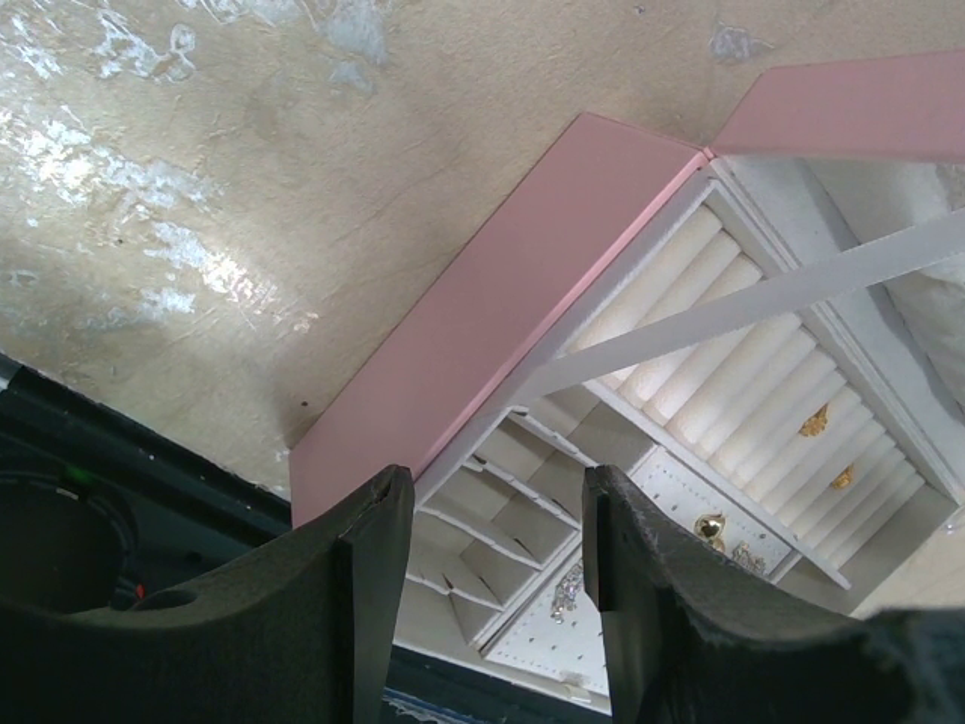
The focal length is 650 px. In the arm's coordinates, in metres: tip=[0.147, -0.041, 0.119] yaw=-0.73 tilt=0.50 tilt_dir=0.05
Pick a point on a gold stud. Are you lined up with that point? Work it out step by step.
Gold stud: pixel (816, 421)
Where the gripper would land: (453, 384)
Gap right in the picture ≈ 0.140 m
Gap up in the picture ≈ -0.041 m
Picture right, in the arm's axes = (cos(yaw), sin(yaw)) = (cos(-0.73), sin(-0.73)) = (0.745, -0.667)
Picture up, in the arm's axes = (-sin(yaw), cos(yaw)) = (0.667, 0.745)
Move = gap right · picture right + gap up · picture up = 0.140 · (0.745, -0.667) + (-0.041) · (0.667, 0.745) = (0.077, -0.124) m
Target = tip + move = (0.147, -0.041) + (0.077, -0.124) = (0.224, -0.165) m
Length of the move = √(0.077² + (-0.124)²) = 0.146 m
Lined up (within 0.02 m)? 0.146 ≥ 0.02, so no
